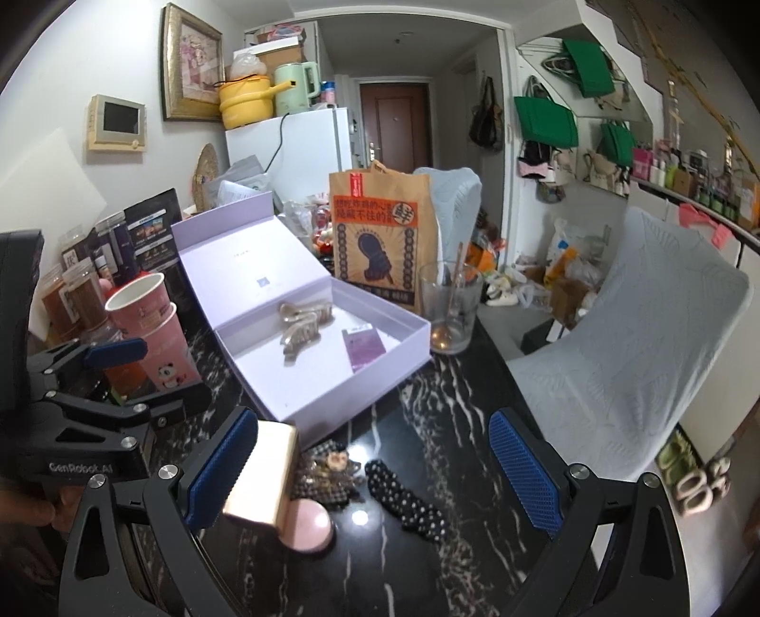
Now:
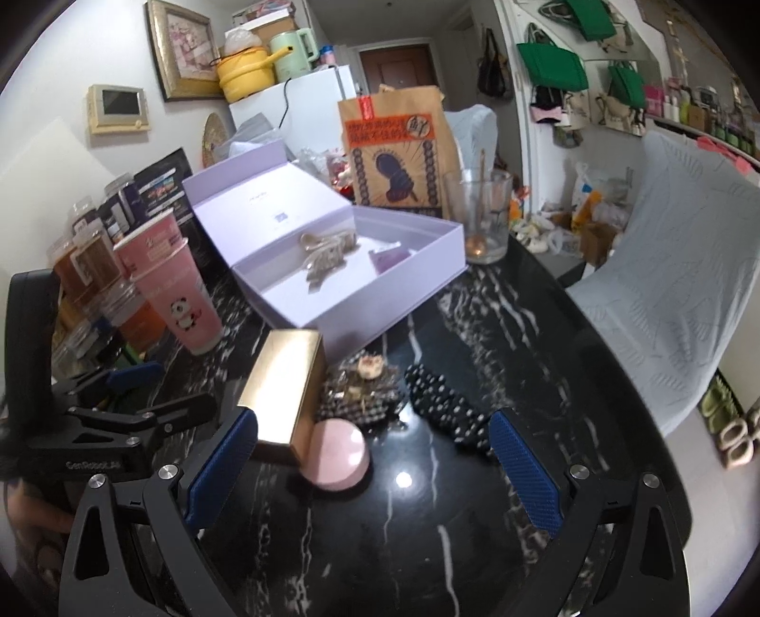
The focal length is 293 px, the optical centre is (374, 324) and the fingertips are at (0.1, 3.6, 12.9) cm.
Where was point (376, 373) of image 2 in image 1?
[341, 468]
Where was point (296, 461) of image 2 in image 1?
[277, 532]
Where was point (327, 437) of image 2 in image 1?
[301, 513]
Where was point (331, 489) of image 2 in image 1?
[303, 552]
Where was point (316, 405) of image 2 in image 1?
[291, 485]
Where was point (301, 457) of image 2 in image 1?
[280, 529]
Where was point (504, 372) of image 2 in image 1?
[449, 467]
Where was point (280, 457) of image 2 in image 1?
[262, 529]
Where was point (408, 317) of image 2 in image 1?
[372, 406]
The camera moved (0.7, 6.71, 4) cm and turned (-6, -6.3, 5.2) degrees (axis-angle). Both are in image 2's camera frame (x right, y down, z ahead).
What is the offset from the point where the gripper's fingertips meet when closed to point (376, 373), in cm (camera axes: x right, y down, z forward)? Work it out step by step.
Same point in image 1: (341, 468)
Lens distortion: too large to triangulate
Estimated depth ≈ 20.6 cm
Right of the camera = (x - centre x) × depth / focal length = (376 - 374) × 20.6 / 293 = 0.1 cm
Down from the camera = (y - centre y) × depth / focal length = (373 - 324) × 20.6 / 293 = 3.4 cm
Offset = (right, down, depth) - fingertips = (0.1, 3.4, 20.6) - (0.1, 3.6, 12.9) = (0.0, -0.2, 7.7) cm
Would closing now pinch that exact spot? no
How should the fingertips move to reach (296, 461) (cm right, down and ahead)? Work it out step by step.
Same point in image 1: (277, 532)
Lens distortion: too large to triangulate
Estimated depth ≈ 16.2 cm
Right of the camera ≈ -4.8 cm
Down from the camera ≈ 8.5 cm
Offset = (right, down, depth) - fingertips = (-4.8, 8.5, 16.2) - (0.1, 3.6, 12.9) = (-4.9, 4.9, 3.3) cm
Would closing now pinch that exact spot? no
